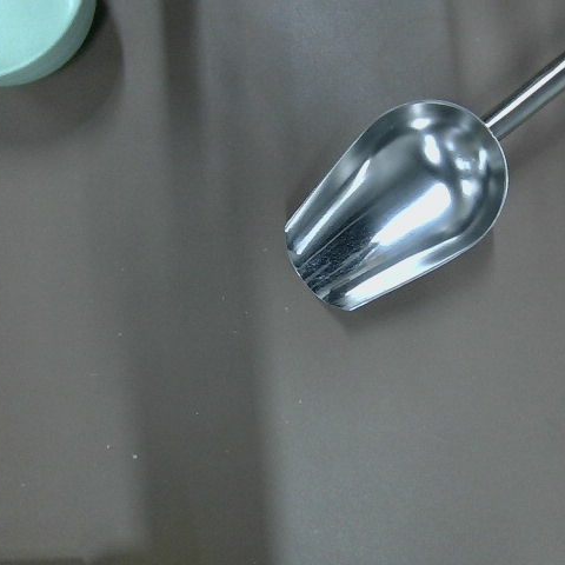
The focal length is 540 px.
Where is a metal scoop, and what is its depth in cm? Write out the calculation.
Location: (413, 194)
Edge pixels: (410, 102), (504, 196)
Size in the image = √((504 - 410)² + (196 - 102)²) = 133 px
Real size ≈ 8.1 cm
Depth = focal length × real size / size in the image = 540 × 8.1 / 133 = 32.9 cm
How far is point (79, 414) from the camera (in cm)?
37.2
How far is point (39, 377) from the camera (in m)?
0.374
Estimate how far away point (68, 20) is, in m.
0.333
